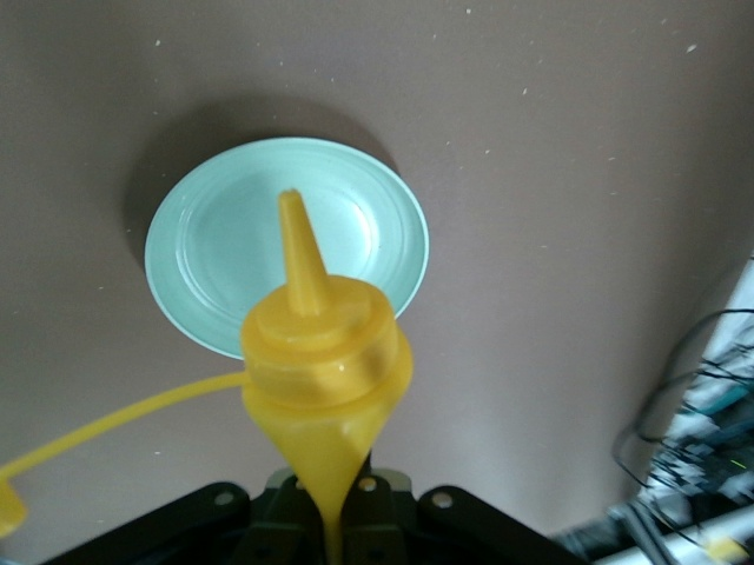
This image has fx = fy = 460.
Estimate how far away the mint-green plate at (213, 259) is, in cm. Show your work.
Real size ≈ 18.9 cm
Edge pixels: (148, 277), (417, 203)
Size in the image = √((417 - 148)² + (277 - 203)²) = 279 px
Distance = focal length × real size / size in the image = 460 × 18.9 / 279 = 31.2 cm
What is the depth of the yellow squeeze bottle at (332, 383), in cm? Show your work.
Real size ≈ 3.8 cm
Edge pixels: (245, 358), (397, 402)
Size in the image = √((397 - 245)² + (402 - 358)²) = 158 px
Distance = focal length × real size / size in the image = 460 × 3.8 / 158 = 11.1 cm
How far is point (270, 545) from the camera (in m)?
0.088
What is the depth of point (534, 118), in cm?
32.4
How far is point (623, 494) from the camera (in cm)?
96.1
